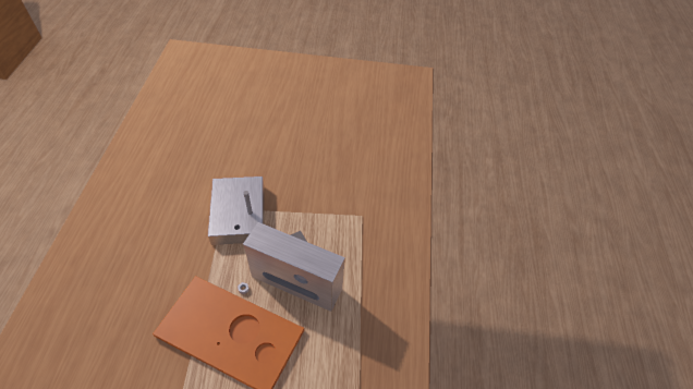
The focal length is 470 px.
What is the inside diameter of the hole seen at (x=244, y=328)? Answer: About 0.04m.
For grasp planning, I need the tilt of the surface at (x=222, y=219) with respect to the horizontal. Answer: About 0 deg.
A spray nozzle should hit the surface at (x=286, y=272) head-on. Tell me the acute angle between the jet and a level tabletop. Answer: About 2 deg.
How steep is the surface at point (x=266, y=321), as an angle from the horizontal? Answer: About 0 deg.
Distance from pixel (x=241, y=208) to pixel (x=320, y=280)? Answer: About 0.19m.
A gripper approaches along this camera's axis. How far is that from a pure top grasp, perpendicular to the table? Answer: About 37 deg.
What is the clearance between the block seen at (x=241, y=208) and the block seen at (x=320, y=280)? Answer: About 0.02m.
